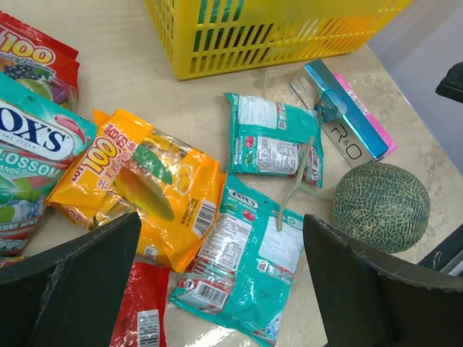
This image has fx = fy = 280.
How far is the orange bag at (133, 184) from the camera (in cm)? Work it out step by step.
Actual size ≈ 15.3 cm
Opposite edges: (81, 156), (211, 225)
Apparent size = √((211 - 81)² + (225 - 156)²) = 147 px
Depth = focal length × actual size / apparent size = 280 × 15.3 / 147 = 29.1 cm
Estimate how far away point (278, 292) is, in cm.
33.3
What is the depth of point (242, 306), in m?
0.31
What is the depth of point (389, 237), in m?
0.32
